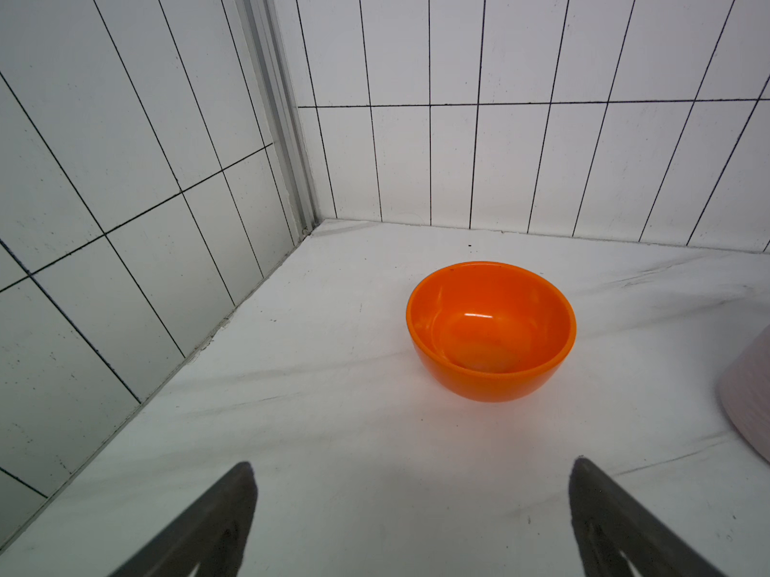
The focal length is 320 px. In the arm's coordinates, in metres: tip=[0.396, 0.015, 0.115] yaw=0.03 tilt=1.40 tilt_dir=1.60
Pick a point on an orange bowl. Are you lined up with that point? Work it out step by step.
Orange bowl: pixel (490, 321)
Where the gripper would land if lowered straight down: below the image
Error right in the image ≈ 0.072 m
Error up in the image ≈ 0.152 m
Image right, in the arm's axes = (cos(yaw), sin(yaw)) = (cos(0.03), sin(0.03)) = (1.000, 0.030)
Image up, in the arm's axes = (-sin(yaw), cos(yaw)) = (-0.030, 1.000)
Move = error right × image right + error up × image up = 0.072 × (1.000, 0.030) + 0.152 × (-0.030, 1.000) = (0.067, 0.154) m
Goal = tip + move = (0.396, 0.015) + (0.067, 0.154) = (0.463, 0.169) m
Length of the move = √(0.067² + 0.154²) = 0.168 m
Lined up (within 0.02 m)? 0.168 ≥ 0.02, so no
